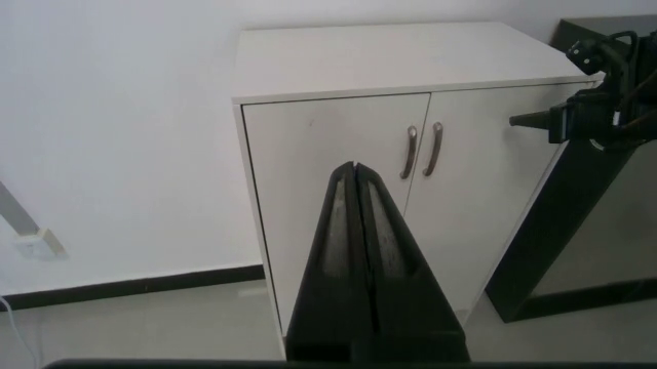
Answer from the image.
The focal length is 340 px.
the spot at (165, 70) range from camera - 59 cm
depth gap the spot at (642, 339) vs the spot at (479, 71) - 50 cm
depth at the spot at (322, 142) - 42 cm
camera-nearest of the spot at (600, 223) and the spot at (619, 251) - the spot at (600, 223)
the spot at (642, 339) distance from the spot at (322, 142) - 113 cm
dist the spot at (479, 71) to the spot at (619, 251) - 68 cm
